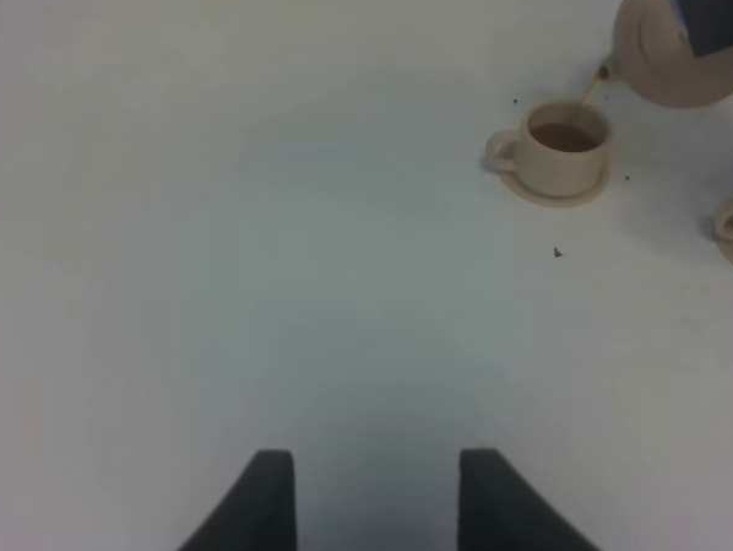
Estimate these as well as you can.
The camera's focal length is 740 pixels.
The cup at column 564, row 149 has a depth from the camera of 19.4 inches.
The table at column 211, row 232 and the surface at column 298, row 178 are 2.7 inches apart.
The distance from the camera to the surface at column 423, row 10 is 24.3 inches.
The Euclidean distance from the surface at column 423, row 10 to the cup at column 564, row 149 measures 7.9 inches.
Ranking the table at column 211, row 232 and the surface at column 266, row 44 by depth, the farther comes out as the surface at column 266, row 44.
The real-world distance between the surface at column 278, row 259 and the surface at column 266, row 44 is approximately 8.5 inches.
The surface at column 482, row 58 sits 22.7 inches from the camera.
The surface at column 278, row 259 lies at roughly 17.9 inches from the camera.
